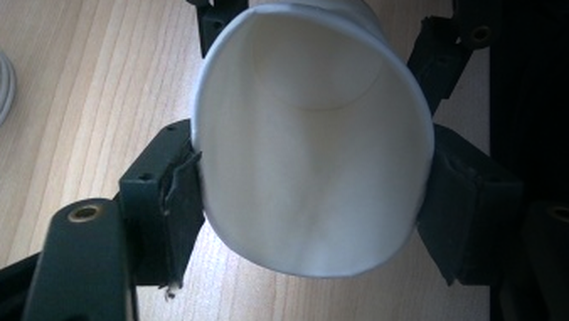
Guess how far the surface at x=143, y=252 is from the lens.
7.9 cm
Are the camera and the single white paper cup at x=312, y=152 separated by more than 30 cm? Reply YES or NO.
NO
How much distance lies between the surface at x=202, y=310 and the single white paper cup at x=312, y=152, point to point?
9.2 cm
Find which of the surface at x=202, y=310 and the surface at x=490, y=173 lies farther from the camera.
the surface at x=202, y=310
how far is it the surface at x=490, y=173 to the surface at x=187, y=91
15.7 cm
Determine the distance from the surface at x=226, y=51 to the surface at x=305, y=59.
5.6 cm
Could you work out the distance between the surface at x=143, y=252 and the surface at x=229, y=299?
9.7 cm
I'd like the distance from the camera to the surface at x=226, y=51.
9.0 cm
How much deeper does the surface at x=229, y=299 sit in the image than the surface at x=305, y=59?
2.6 cm
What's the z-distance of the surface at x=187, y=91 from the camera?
19.5 cm
